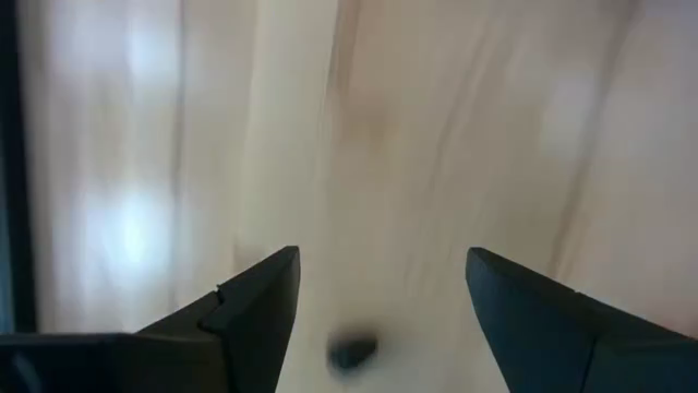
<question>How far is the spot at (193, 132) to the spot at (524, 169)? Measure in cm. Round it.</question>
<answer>21 centimeters</answer>
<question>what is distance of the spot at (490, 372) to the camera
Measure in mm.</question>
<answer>187 millimeters</answer>
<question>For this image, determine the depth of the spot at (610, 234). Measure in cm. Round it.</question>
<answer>16 centimeters</answer>
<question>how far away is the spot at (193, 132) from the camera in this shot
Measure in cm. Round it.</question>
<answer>24 centimeters</answer>
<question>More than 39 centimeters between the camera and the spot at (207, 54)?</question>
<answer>no</answer>
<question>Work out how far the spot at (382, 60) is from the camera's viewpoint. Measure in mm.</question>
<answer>194 millimeters</answer>
